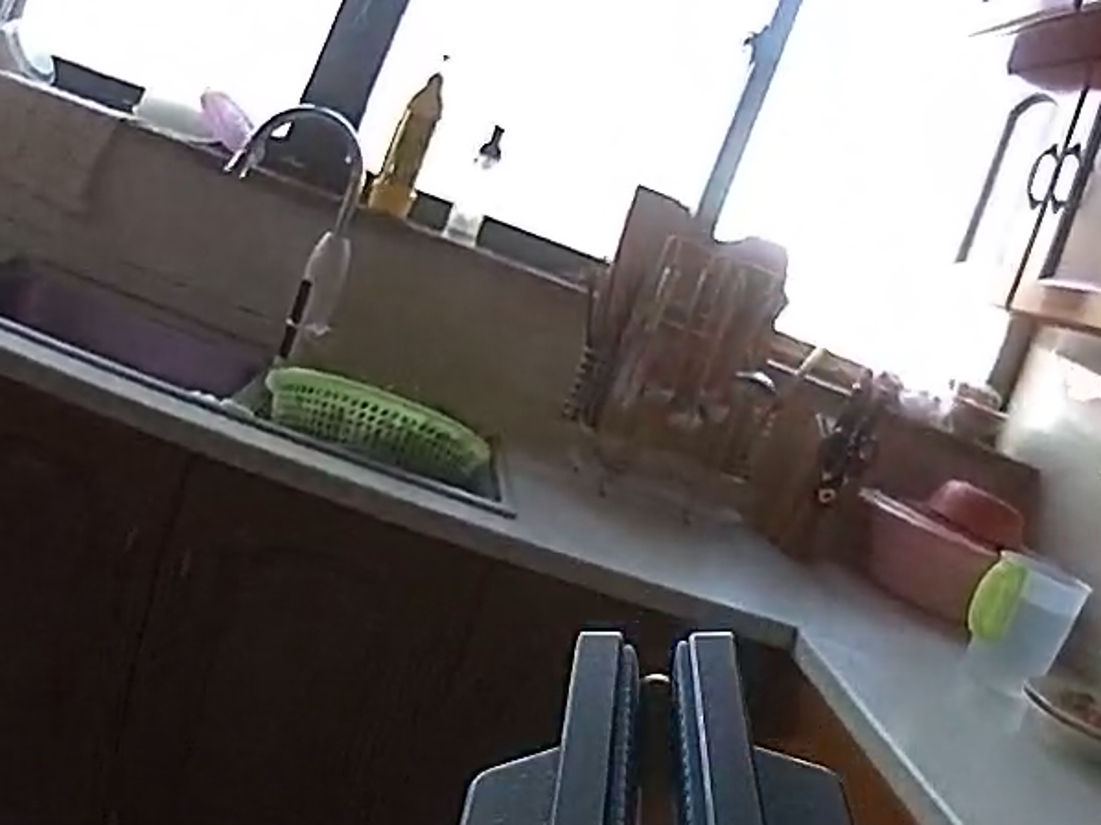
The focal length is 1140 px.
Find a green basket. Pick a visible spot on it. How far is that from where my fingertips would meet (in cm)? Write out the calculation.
Where the fingertips would meet: at (654, 673), depth ~ 13.1 cm
Green basket: at (337, 409), depth ~ 126.3 cm
Ahead = object depth - fingertip depth = 126.3 - 13.1 = 113.2 cm
Right of the fingertips ~ -36.3 cm
Down from the fingertips ~ 0.3 cm
Total distance = sqrt(ahead**2 + right**2 + down**2) = sqrt(113.2**2 + (-36.3)**2 + 0.3**2) = 118.9 cm
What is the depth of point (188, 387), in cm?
131.6
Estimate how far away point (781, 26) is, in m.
1.924
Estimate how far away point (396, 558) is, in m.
1.180
